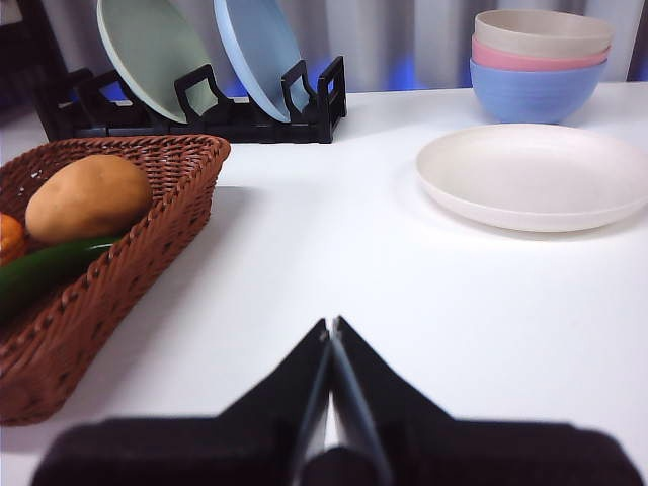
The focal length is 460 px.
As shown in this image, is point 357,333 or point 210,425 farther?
point 357,333

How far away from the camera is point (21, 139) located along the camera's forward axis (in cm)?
70.6

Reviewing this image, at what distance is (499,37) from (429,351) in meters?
0.378

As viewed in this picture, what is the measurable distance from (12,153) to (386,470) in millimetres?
762

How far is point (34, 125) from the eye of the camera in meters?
0.766

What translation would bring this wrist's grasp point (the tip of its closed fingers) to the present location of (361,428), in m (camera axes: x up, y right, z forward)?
(-0.005, 0.004, -0.039)

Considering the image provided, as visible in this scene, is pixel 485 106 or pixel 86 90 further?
pixel 86 90

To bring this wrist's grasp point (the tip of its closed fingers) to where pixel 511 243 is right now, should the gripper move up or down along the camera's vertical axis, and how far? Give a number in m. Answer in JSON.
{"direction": "up", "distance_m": 0.028}

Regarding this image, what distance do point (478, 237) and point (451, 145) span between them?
14.7 centimetres

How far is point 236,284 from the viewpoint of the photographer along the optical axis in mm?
343

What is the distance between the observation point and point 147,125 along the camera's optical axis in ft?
2.088

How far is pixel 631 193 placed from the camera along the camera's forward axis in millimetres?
376

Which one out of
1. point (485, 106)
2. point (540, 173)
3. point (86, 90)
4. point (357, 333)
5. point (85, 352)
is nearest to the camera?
point (357, 333)

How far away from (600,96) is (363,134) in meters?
0.339

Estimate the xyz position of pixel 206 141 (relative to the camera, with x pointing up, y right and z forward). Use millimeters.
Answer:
(92, -116, 421)

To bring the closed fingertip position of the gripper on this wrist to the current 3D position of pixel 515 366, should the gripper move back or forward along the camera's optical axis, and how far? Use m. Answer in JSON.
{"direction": "forward", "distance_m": 0.133}

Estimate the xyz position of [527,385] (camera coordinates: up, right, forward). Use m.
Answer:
(-0.077, 0.104, 0.245)

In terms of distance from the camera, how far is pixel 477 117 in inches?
23.94

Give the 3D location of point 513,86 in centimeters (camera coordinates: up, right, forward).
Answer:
(17.0, 19.9, 50.2)

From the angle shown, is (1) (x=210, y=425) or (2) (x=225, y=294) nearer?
(1) (x=210, y=425)

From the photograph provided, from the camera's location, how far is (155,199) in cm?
43.9

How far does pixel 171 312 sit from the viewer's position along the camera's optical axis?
0.321 meters

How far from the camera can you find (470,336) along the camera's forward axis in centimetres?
27.7

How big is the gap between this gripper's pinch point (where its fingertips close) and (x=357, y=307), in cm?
18.6

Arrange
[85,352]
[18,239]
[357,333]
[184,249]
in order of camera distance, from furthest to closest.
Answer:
[184,249] → [18,239] → [85,352] → [357,333]
